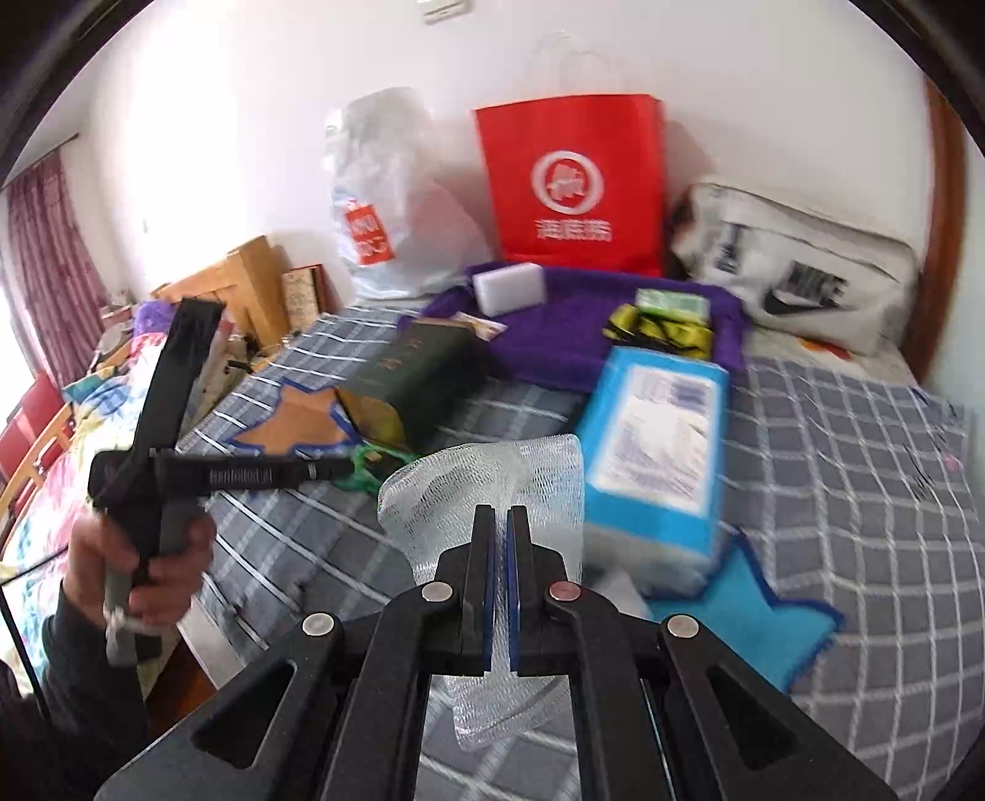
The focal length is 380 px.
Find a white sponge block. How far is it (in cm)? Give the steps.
Location: (514, 288)
Edges: (476, 298), (544, 280)
Size in the image = sqrt((544 - 476)^2 + (298 - 280)^2) = 70 px
True size ≈ 8.8 cm
Depth = focal length * true size / size in the image = 380 * 8.8 / 70 = 47.8 cm
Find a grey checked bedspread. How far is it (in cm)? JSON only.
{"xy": [812, 443], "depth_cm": 24.0}
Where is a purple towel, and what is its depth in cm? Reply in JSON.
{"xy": [583, 299], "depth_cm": 46.7}
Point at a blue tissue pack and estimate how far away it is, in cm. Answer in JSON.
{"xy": [651, 432], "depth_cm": 21.4}
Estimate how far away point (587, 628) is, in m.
0.065
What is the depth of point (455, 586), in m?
0.081
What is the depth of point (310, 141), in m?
0.594
